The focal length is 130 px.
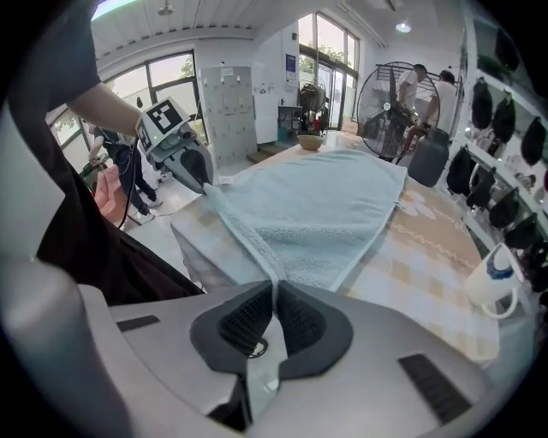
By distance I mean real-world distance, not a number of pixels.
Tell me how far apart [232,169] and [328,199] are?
2.453 metres

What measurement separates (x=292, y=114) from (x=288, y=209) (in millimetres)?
3778

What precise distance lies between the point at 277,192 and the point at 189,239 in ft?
0.580

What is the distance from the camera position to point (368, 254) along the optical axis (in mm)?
150

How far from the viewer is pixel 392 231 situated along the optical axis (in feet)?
0.575

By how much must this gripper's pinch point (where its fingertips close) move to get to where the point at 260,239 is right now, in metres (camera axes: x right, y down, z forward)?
(-0.012, -0.025, 0.051)

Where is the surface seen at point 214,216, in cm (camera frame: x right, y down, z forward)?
(-10.5, 0.0, 20.8)

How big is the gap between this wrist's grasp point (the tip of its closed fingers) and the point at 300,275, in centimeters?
4.6

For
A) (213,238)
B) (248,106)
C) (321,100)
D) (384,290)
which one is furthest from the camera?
(321,100)

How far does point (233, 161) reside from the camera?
2.526 m

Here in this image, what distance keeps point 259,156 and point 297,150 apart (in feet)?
7.183

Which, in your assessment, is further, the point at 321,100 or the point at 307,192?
the point at 321,100

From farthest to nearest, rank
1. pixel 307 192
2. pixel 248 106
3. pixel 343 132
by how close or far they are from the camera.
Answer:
pixel 343 132
pixel 248 106
pixel 307 192

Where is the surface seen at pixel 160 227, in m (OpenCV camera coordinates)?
(-1.486, 0.132, 1.332)

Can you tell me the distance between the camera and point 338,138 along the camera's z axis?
3.167 m

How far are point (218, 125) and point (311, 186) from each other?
8.552 feet

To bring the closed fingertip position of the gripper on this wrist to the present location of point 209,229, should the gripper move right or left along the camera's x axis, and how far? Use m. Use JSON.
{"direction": "left", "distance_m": 0.097}

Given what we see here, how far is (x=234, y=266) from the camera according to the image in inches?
5.80

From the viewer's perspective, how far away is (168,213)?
151.8 centimetres

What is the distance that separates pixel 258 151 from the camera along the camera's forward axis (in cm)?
268.9

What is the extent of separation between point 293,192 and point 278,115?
3.329 m

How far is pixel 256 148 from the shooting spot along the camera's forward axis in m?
2.636

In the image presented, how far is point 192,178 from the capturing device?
0.226 m

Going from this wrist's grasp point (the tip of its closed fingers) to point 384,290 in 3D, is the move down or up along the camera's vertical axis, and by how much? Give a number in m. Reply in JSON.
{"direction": "down", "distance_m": 0.033}

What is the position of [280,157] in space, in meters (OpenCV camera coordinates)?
(0.015, -0.205, 0.424)

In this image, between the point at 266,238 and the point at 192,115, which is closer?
the point at 266,238

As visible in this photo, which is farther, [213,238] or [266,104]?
[266,104]
